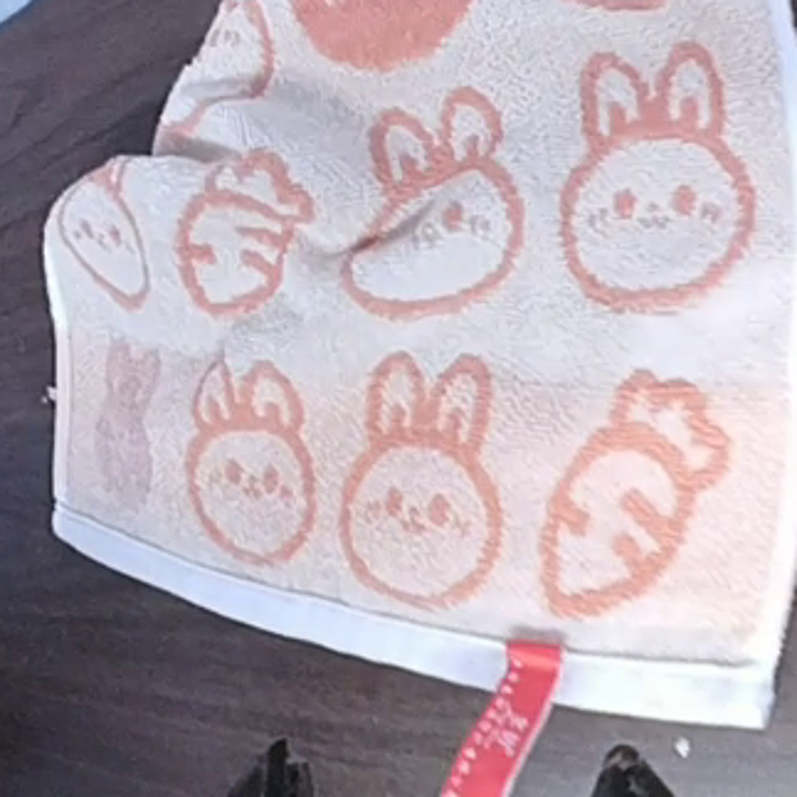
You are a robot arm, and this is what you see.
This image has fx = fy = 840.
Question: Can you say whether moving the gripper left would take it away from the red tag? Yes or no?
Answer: yes

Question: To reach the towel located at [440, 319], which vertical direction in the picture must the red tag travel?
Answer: up

